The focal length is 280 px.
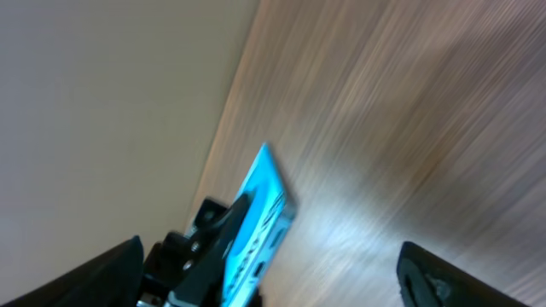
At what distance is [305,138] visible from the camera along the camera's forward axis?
0.449 m

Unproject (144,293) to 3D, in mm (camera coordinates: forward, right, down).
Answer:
(185, -85, 95)

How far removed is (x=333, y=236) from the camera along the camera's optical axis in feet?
1.389

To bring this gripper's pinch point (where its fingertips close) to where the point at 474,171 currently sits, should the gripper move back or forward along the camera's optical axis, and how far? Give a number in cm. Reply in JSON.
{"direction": "forward", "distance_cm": 19.8}

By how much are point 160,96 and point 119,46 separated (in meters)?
0.110

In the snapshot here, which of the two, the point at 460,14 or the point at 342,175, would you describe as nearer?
the point at 460,14

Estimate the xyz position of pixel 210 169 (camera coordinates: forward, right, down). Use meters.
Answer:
(0.653, -0.141, 0.039)

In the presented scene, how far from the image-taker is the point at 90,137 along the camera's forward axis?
0.464 meters

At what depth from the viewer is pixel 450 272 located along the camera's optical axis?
7.0 centimetres

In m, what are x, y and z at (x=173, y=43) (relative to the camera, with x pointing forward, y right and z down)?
(0.455, -0.160, -0.181)

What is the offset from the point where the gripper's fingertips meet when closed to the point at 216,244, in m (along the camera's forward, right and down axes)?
(0.090, -0.036, 0.026)

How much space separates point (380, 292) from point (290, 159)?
0.236 metres

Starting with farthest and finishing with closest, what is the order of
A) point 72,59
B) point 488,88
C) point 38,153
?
point 38,153 > point 72,59 > point 488,88

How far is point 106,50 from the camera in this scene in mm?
403

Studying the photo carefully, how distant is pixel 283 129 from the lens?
481 mm

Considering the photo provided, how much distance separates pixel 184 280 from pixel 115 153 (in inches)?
16.11

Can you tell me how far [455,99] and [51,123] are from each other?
546 mm

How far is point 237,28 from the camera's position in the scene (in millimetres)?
513

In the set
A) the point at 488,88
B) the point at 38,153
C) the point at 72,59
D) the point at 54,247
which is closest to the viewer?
the point at 488,88

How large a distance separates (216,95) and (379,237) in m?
0.402

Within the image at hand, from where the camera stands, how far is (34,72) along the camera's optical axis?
14.46 inches

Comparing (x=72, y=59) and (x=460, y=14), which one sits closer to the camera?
(x=460, y=14)

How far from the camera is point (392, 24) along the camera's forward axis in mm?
342

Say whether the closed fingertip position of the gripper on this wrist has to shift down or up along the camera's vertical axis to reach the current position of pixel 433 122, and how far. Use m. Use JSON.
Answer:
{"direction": "up", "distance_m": 0.070}

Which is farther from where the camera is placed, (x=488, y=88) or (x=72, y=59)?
(x=72, y=59)

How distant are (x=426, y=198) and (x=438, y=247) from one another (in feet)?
0.193

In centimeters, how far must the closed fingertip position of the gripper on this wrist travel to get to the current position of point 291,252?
41.8
